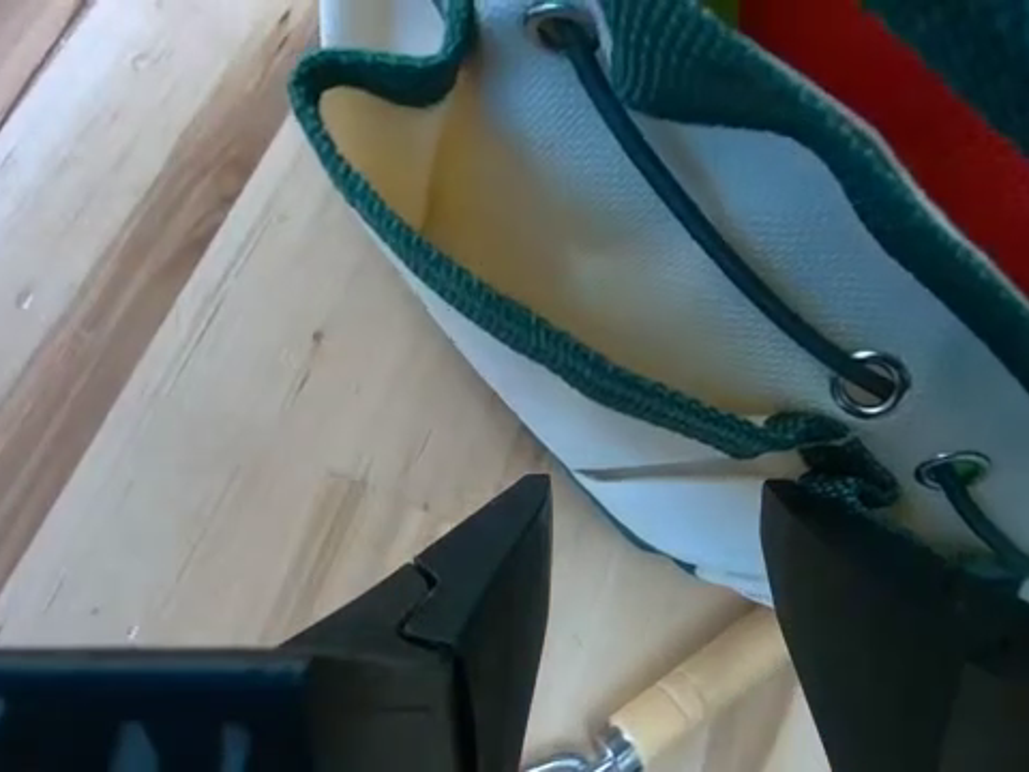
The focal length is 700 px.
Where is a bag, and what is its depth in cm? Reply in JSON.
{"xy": [684, 264], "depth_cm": 9.0}
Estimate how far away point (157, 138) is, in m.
0.161
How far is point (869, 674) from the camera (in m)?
0.072
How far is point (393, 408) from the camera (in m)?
0.180
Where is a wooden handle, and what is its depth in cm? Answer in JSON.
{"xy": [742, 657], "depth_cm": 21.2}
